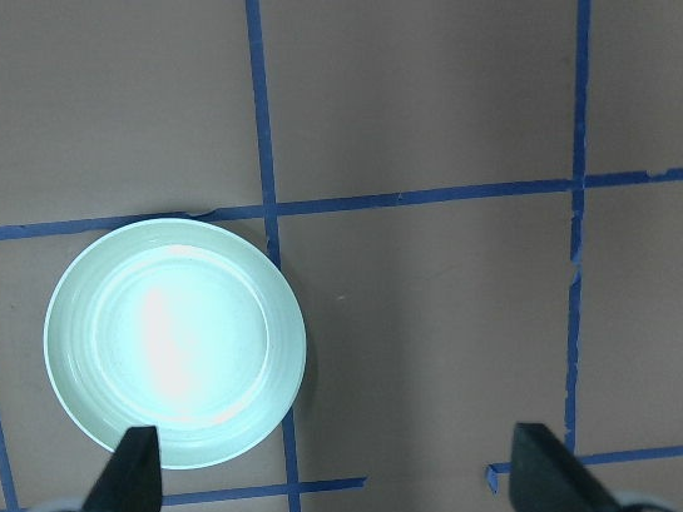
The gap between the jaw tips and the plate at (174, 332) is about 322 mm.
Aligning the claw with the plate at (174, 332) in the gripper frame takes 111 mm to the left and 51 mm down.
